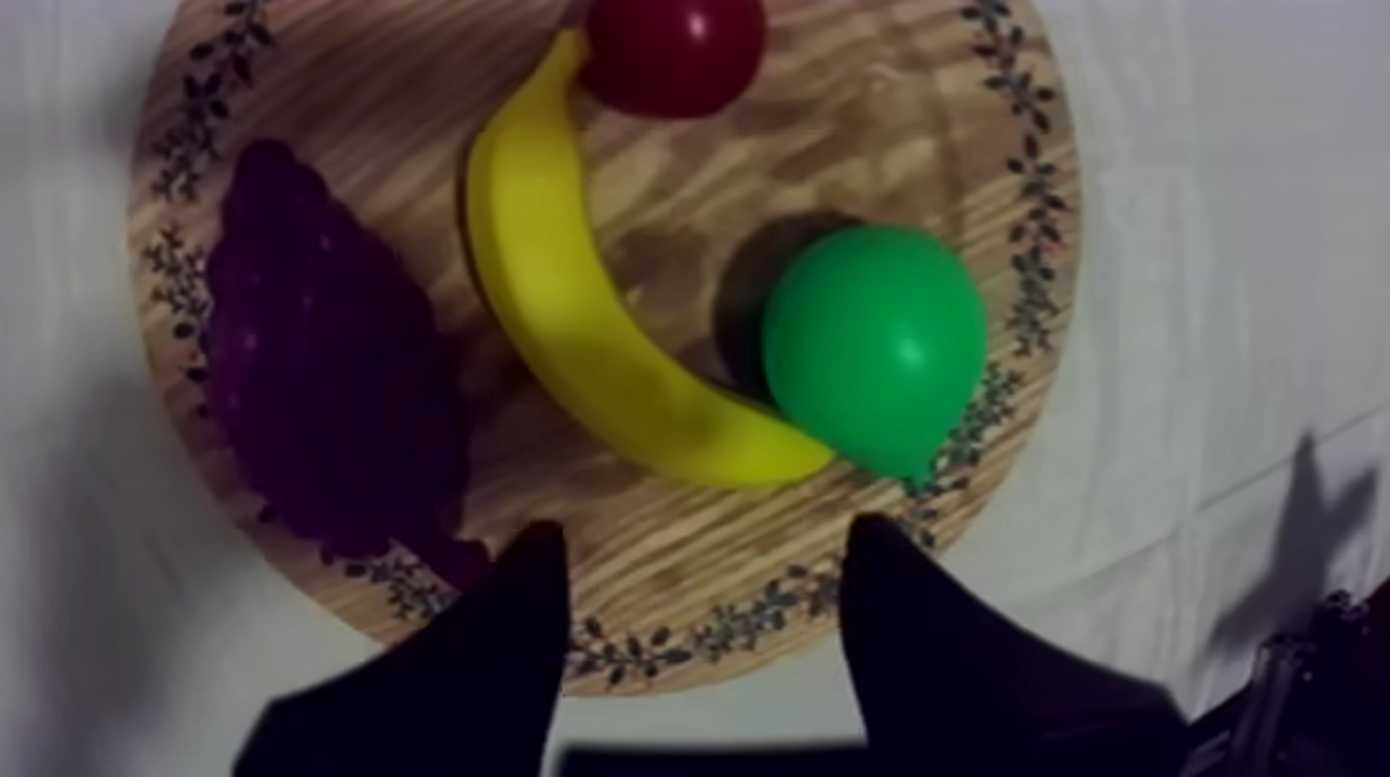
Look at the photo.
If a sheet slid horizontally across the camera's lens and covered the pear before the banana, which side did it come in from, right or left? right
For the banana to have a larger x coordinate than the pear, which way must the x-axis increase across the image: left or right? left
